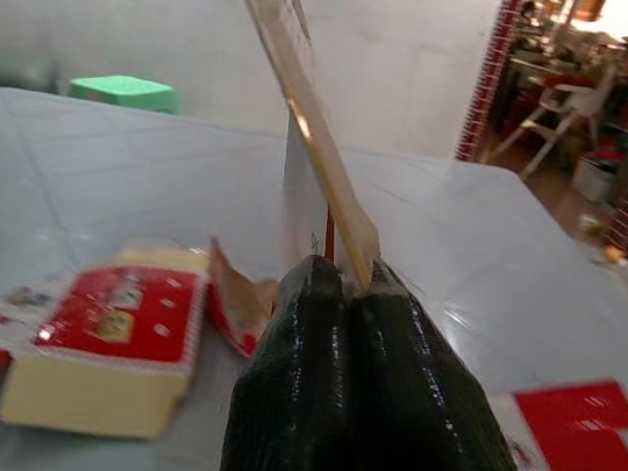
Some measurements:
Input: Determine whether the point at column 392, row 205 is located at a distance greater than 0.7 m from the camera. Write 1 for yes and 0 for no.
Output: 0
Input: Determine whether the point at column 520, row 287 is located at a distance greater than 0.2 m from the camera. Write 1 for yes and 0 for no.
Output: 1
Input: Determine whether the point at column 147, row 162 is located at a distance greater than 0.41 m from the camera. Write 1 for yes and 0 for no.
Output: 1
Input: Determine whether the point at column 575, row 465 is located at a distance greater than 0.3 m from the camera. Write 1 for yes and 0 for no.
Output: 0
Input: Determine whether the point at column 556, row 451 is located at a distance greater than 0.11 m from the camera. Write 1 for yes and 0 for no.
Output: 1
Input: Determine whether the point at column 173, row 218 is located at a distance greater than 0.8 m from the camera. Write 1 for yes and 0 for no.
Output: 0
